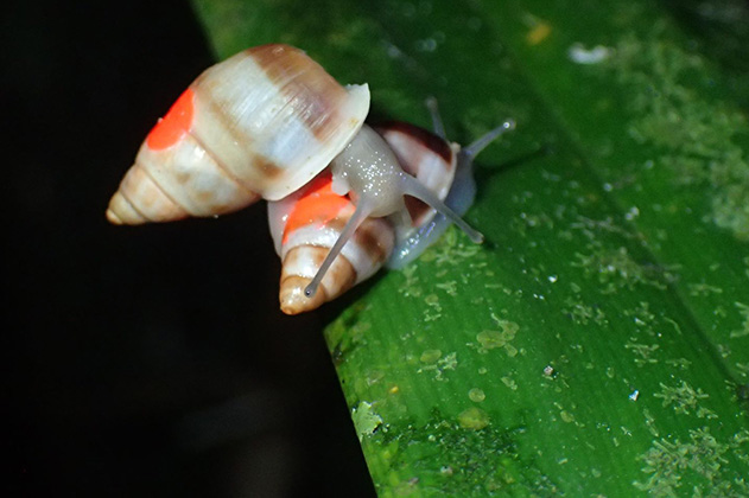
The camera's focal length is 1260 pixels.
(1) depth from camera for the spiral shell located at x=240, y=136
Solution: Around 85 mm.
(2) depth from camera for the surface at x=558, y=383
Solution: Around 78 mm.
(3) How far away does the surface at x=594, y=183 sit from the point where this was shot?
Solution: Around 94 mm.
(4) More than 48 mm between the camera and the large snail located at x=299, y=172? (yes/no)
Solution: Yes.
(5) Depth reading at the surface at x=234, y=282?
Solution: Around 113 mm.
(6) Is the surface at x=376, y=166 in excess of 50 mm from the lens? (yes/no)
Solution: Yes.
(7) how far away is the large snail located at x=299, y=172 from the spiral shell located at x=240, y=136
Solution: Around 5 mm.
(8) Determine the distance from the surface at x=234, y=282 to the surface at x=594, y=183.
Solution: Around 36 mm.
